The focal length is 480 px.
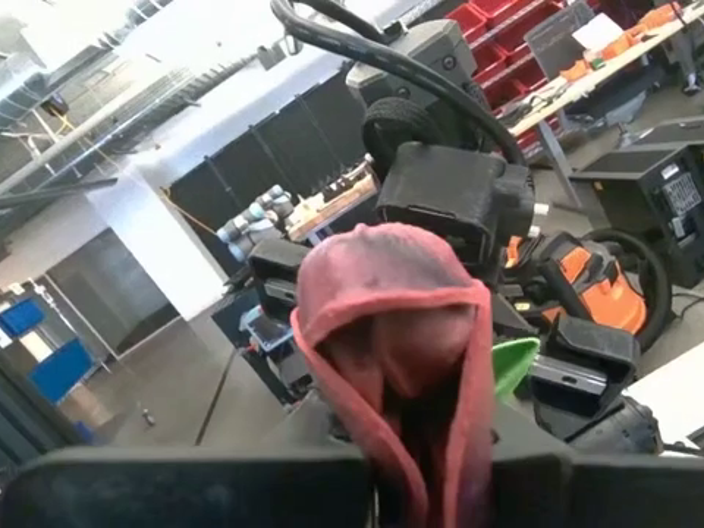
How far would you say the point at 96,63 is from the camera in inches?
137.38

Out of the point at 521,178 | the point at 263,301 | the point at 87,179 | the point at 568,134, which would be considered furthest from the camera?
the point at 87,179

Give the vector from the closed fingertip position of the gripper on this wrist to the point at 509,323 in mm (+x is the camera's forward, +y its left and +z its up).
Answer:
(102, -61, -7)

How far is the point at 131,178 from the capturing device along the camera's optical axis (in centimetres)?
458.9

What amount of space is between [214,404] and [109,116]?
108.42 inches

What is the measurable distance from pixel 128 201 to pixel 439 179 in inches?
196.31

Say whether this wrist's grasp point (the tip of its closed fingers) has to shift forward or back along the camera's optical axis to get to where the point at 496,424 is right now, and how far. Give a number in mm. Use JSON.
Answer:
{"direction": "back", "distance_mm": 44}

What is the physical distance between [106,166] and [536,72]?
4046mm

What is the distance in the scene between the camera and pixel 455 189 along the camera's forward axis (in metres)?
0.18

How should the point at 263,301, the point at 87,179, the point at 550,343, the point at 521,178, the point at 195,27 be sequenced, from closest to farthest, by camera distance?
the point at 521,178
the point at 550,343
the point at 263,301
the point at 195,27
the point at 87,179

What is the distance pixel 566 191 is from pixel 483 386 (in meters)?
3.52

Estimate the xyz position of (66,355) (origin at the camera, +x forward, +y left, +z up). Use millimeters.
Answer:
(3632, 2227, -716)

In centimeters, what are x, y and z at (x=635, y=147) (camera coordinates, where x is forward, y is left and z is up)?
(205.5, -122.0, 50.1)

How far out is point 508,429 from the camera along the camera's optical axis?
6.4cm

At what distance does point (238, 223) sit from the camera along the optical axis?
95.05 inches

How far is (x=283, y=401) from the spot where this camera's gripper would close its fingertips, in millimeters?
2699

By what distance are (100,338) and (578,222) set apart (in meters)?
4.33

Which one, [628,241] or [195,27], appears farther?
[195,27]

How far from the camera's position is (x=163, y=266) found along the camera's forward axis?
473.8cm

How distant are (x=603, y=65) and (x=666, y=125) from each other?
767mm

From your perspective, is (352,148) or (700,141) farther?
(352,148)

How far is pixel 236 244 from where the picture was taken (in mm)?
2451

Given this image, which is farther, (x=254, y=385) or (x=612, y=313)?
(x=254, y=385)

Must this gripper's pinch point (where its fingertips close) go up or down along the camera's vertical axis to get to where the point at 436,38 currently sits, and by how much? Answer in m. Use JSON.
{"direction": "up", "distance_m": 0.122}

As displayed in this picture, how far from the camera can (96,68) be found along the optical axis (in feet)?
12.03

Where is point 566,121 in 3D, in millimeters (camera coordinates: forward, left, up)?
(3186, -1432, 953)

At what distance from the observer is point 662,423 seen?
50.5 cm
